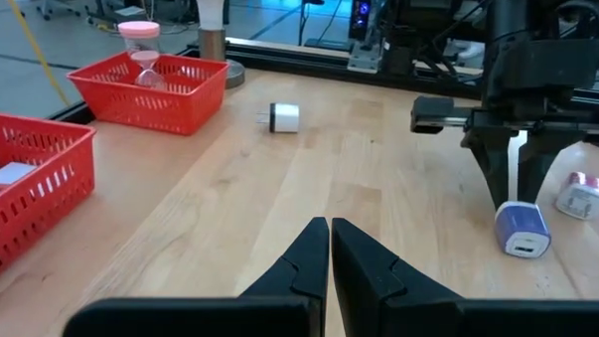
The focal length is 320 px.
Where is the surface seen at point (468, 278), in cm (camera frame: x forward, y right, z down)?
(22.8, 12.1, 7.9)

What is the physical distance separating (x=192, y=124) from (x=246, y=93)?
0.449ft

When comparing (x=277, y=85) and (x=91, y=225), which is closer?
(x=91, y=225)

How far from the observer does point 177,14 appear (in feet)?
12.685

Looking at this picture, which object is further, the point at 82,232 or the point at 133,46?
the point at 133,46

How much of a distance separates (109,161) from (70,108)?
106mm

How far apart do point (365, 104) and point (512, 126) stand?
22.5 centimetres

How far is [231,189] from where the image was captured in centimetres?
29.6

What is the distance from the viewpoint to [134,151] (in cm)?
33.5

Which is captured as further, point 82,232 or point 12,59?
point 12,59

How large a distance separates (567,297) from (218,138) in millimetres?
339

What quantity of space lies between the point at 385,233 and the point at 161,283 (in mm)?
171

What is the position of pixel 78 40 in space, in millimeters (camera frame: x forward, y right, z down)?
(3337, -2306, -1340)

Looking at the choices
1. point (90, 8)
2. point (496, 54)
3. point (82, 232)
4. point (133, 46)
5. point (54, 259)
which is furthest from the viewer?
point (90, 8)

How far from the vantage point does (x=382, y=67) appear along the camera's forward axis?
530mm

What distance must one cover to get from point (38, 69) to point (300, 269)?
354.6 cm

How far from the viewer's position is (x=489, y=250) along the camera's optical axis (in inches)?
9.93

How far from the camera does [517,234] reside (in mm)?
238

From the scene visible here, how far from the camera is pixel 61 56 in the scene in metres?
2.922

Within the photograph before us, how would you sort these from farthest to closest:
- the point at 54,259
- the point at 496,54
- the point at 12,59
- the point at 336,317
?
the point at 12,59 → the point at 496,54 → the point at 54,259 → the point at 336,317

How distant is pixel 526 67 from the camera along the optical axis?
228 millimetres

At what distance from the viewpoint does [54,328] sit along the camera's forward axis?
0.181 metres

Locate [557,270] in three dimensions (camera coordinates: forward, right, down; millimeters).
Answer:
(238, 194, 77)
